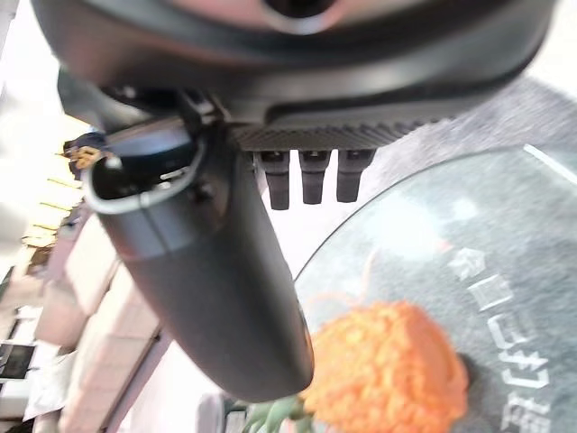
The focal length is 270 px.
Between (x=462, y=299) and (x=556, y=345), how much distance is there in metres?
0.052

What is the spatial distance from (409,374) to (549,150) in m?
0.162

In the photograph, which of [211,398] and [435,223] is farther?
[211,398]

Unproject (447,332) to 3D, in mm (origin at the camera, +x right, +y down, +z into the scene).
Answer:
(114, 75, 187)

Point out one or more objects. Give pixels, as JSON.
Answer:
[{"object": "pineapple", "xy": [389, 373]}]

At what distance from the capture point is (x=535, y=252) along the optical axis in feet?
0.519

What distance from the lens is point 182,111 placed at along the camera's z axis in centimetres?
4.8

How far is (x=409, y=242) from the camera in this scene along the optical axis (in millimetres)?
228

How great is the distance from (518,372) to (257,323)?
179 millimetres

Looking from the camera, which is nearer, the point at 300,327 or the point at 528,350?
the point at 300,327

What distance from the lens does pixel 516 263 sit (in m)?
0.165

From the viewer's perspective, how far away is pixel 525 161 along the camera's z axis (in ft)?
0.573

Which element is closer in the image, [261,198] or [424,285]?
[261,198]

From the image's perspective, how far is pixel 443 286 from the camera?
197 millimetres

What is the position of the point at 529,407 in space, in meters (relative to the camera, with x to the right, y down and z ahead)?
(0.135, 0.100, 0.143)

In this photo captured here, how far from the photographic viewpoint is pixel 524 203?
16.9 centimetres

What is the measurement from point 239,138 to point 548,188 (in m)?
0.197

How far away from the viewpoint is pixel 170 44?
0.038 metres
